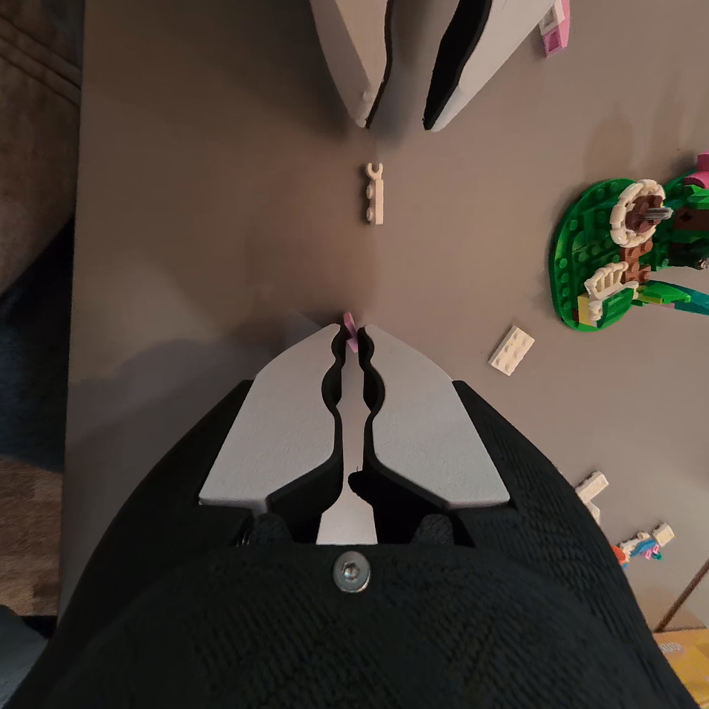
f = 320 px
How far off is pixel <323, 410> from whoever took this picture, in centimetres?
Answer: Approximately 8.5cm.
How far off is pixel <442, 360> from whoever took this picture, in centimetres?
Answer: Approximately 17.0cm.
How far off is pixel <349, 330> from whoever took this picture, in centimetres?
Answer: Approximately 13.7cm.
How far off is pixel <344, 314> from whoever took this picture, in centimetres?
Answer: Approximately 14.5cm.
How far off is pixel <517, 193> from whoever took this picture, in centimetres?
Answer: Approximately 14.7cm.
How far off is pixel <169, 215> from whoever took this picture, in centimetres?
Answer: Approximately 11.4cm.
